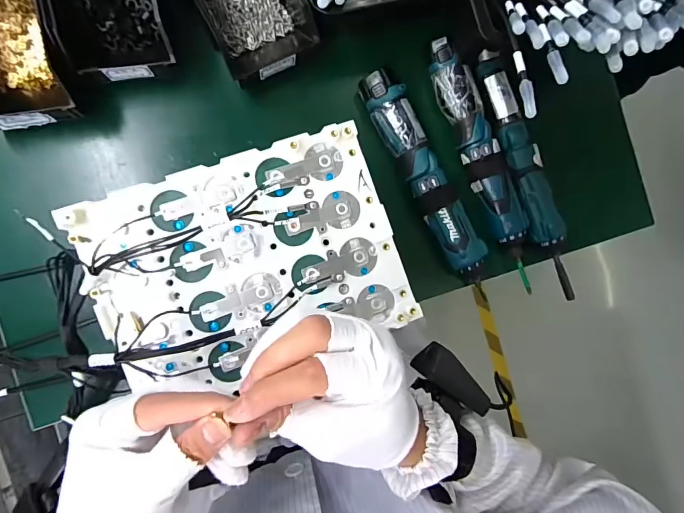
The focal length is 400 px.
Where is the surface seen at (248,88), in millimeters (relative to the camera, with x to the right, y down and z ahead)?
(-116, -209, 503)

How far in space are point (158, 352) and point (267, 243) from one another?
0.372ft

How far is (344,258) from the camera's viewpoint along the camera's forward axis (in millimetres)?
335

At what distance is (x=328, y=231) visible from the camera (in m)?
0.333

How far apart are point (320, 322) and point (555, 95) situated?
505mm

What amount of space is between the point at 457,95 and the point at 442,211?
0.141 m

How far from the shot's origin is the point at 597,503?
308 millimetres

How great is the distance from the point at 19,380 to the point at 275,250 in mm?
331

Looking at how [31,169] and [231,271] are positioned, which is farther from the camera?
[31,169]

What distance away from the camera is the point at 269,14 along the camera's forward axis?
0.468m

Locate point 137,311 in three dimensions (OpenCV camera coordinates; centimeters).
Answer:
(-15.7, 4.3, 31.4)

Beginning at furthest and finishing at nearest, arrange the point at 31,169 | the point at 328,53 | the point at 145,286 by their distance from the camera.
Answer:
1. the point at 328,53
2. the point at 31,169
3. the point at 145,286

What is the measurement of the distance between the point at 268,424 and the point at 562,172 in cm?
53.6

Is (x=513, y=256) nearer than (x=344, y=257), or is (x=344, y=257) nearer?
(x=344, y=257)

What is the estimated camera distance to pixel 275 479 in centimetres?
40.5

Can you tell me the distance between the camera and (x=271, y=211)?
0.322 meters

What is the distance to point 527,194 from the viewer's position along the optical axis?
0.472 m

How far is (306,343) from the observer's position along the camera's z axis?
0.705 ft

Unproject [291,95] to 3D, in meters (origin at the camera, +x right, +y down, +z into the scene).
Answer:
(-0.065, -0.209, 0.524)

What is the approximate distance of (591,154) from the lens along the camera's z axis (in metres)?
0.531

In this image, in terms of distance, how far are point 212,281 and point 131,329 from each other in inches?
2.72

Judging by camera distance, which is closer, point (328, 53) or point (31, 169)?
point (31, 169)

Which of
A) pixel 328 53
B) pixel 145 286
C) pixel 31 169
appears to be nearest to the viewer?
pixel 145 286
